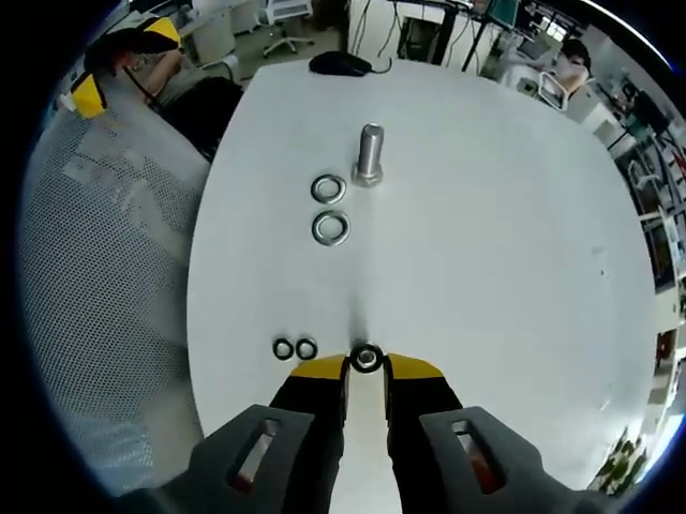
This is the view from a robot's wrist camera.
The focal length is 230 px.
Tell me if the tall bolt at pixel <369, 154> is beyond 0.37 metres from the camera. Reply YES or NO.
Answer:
NO
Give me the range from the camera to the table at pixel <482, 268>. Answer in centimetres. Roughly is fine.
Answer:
The camera sees the table at pixel <482, 268> at a depth of 20 centimetres.
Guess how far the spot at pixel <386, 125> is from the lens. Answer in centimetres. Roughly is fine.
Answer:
The range from the camera to the spot at pixel <386, 125> is 26 centimetres.
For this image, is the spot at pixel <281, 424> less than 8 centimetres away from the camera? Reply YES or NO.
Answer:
YES
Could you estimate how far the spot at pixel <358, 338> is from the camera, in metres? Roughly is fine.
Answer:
The distance between the lens and the spot at pixel <358, 338> is 0.18 metres.
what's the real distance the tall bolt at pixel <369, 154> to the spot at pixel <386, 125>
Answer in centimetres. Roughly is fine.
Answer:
The vector from the tall bolt at pixel <369, 154> to the spot at pixel <386, 125> has a length of 11 centimetres.
